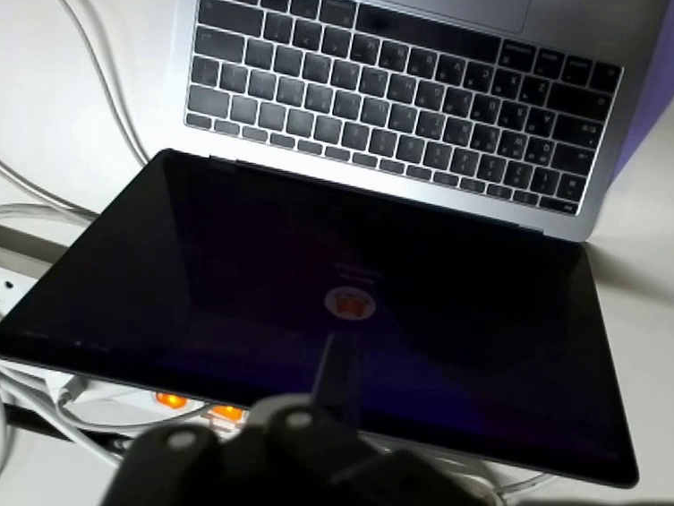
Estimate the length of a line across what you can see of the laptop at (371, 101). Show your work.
Physical size: about 31.7 cm
Opposite edges: (168, 101), (636, 101)
Size in the image = 636 - 168 = 468 px
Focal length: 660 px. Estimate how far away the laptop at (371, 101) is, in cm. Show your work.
Distance from the camera = focal length * physical size / size in the image = 660 * 31.7 / 468 = 44.7 cm
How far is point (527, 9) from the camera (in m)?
0.426
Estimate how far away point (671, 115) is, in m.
0.453
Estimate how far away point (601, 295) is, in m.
0.495
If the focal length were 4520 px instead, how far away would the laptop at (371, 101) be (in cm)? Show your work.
Distance from the camera = focal length * physical size / size in the image = 4520 * 31.7 / 468 = 306.2 cm
